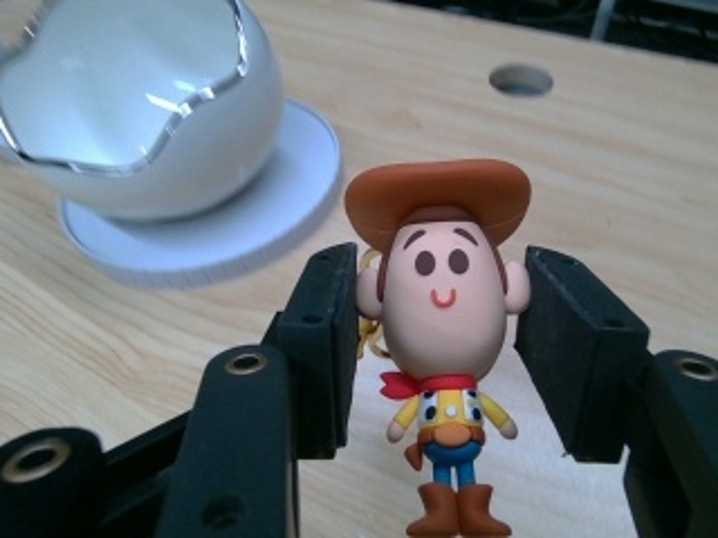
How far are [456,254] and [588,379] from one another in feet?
0.104

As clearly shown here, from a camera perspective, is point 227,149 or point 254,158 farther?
point 254,158

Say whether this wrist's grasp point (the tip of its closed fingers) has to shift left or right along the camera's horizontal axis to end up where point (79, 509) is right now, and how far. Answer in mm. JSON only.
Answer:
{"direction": "left", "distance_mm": 49}

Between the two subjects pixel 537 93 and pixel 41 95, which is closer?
pixel 41 95

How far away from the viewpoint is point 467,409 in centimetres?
8.0

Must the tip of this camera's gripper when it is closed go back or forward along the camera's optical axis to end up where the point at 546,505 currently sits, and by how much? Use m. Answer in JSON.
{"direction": "forward", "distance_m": 0.070}

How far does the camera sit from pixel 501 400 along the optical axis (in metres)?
0.210

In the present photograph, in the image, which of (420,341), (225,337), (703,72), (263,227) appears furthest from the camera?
(703,72)

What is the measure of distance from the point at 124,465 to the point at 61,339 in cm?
22.2

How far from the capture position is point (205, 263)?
25.9 cm

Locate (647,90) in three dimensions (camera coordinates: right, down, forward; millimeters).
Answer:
(217, -134, 347)

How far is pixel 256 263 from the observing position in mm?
267

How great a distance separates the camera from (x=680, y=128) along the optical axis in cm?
31.6

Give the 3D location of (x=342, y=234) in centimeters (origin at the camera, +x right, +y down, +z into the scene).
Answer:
(-0.9, -2.0, 28.4)

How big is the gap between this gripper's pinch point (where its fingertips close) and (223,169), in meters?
0.163

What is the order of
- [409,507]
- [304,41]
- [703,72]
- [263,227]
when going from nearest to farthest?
[409,507]
[263,227]
[703,72]
[304,41]

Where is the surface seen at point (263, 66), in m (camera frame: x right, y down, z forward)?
(-0.045, -0.098, 0.238)

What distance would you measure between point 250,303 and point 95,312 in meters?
0.080

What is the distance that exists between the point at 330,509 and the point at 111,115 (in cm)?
25.0

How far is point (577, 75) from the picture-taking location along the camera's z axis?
1.205 feet

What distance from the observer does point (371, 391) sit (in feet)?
0.718

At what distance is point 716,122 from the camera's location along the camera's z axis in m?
0.318

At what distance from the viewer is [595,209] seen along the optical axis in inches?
10.86

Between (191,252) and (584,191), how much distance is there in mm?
229

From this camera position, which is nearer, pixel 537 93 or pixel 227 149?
pixel 227 149

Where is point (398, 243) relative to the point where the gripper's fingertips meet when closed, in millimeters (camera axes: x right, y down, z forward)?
(-11, -12, -14)

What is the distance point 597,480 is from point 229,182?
0.703ft
